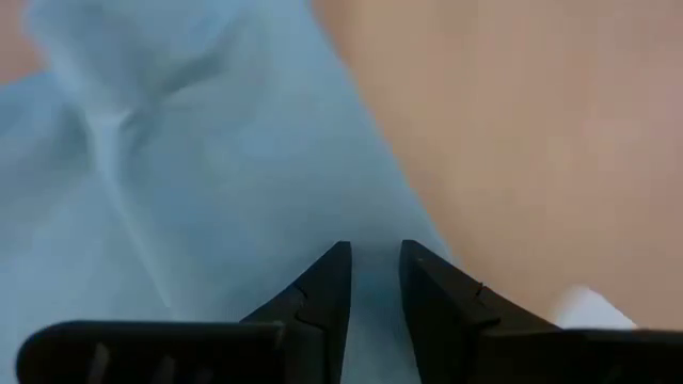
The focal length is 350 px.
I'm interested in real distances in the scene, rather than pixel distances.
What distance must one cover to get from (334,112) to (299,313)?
8.4 centimetres

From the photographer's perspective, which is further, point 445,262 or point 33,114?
point 33,114

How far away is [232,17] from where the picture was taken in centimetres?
12.7

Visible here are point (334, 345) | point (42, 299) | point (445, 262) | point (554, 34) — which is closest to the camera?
point (334, 345)

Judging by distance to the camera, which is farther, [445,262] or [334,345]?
[445,262]

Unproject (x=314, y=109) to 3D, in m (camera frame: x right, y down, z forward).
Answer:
(-0.011, -0.031, 0.126)

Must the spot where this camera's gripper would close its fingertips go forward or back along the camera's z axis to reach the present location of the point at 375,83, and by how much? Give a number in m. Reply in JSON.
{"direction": "forward", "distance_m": 0.021}

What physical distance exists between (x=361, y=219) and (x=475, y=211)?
0.04 metres

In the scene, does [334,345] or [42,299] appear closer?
[334,345]

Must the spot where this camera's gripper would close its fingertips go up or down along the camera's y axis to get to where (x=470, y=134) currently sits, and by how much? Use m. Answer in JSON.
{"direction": "up", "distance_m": 0.042}

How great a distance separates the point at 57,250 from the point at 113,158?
3.6cm

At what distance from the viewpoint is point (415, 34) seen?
134 millimetres

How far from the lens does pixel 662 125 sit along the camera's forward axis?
135mm

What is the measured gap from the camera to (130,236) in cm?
11.5

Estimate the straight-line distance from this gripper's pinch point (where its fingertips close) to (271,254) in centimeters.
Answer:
3.6

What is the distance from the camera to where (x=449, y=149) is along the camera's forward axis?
5.06 inches

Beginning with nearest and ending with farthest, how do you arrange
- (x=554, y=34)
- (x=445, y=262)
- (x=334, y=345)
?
(x=334, y=345), (x=445, y=262), (x=554, y=34)

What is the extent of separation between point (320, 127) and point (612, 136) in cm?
11.3

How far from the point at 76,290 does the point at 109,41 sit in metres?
0.09

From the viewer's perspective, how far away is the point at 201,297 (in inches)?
4.53

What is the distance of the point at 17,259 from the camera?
0.11 meters

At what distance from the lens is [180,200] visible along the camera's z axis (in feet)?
0.39

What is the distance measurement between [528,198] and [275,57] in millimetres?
107

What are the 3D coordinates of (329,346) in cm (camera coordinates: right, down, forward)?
(-0.3, 2.6, 6.0)

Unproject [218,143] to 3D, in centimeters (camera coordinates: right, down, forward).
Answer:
(-4.5, -1.8, 12.2)

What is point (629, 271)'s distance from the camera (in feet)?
0.41

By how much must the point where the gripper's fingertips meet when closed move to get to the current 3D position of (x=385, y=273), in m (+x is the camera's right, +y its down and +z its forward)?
(0.004, 0.008, 0.010)
